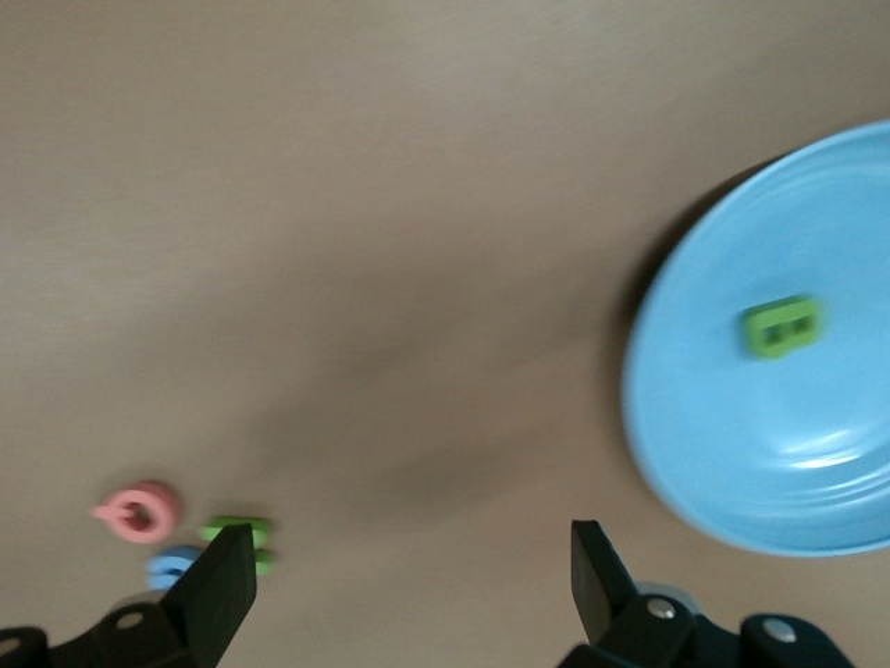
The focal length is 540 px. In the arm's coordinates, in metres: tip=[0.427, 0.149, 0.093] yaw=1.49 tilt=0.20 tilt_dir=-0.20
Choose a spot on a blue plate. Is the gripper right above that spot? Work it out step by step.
Blue plate: pixel (765, 451)
Where the gripper would land: (428, 395)
Gap right in the image ≈ 0.165 m
Gap up in the image ≈ -0.030 m
Image right, in the arm's axes = (cos(yaw), sin(yaw)) = (cos(1.49), sin(1.49)) = (0.081, 0.997)
Image up, in the arm's axes = (-sin(yaw), cos(yaw)) = (-0.997, 0.081)
Move = gap right * image right + gap up * image up = 0.165 * (0.081, 0.997) + (-0.030) * (-0.997, 0.081) = (0.043, 0.162) m
Target = tip + move = (0.427, 0.149) + (0.043, 0.162) = (0.470, 0.311) m
Length of the move = sqrt(0.043^2 + 0.162^2) = 0.168 m
Lined up (within 0.02 m)? 0.168 >= 0.02, so no
